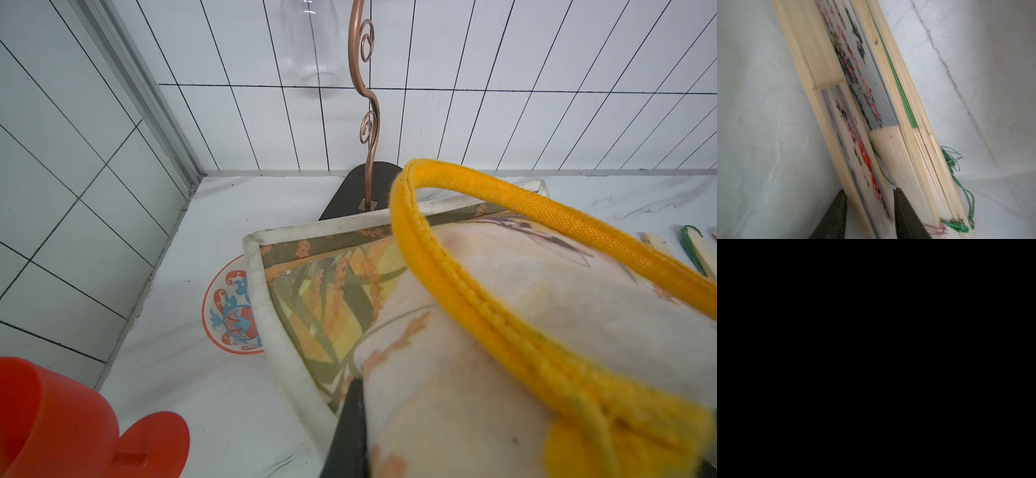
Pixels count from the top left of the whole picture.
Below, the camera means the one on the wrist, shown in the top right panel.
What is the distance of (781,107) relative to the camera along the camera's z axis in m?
0.078

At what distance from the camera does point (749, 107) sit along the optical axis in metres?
0.066

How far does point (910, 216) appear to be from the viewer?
0.228ft

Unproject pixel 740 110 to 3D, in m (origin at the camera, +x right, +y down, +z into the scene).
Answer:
(-0.067, -0.004, 0.064)

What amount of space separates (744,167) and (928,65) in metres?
0.217

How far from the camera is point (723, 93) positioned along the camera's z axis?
60 mm

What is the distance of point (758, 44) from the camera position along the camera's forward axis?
0.074m

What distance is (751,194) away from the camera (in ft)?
0.206

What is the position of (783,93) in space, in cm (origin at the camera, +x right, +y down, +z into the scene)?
(-5.7, -1.5, 8.0)

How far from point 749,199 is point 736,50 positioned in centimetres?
7.1

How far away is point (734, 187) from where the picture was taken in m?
0.059

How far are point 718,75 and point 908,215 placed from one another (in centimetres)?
11.2

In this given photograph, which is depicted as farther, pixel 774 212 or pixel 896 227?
pixel 896 227

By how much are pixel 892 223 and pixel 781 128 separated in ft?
0.339

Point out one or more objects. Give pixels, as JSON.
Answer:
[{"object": "folding fan", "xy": [860, 148]}]

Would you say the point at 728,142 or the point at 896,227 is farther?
the point at 896,227

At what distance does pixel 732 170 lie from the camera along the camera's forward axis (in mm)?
59

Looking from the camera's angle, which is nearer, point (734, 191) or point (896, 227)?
point (734, 191)
